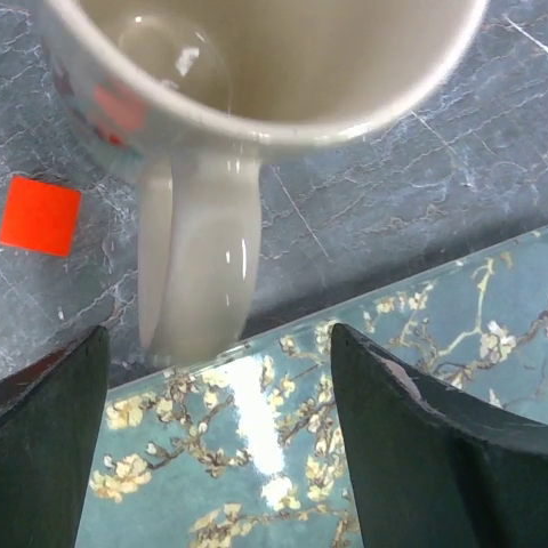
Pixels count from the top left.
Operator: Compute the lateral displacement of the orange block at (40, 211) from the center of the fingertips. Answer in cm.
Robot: It comes to 6.5 centimeters left.
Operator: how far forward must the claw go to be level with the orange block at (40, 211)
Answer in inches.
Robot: 2.0 inches along the approach axis.
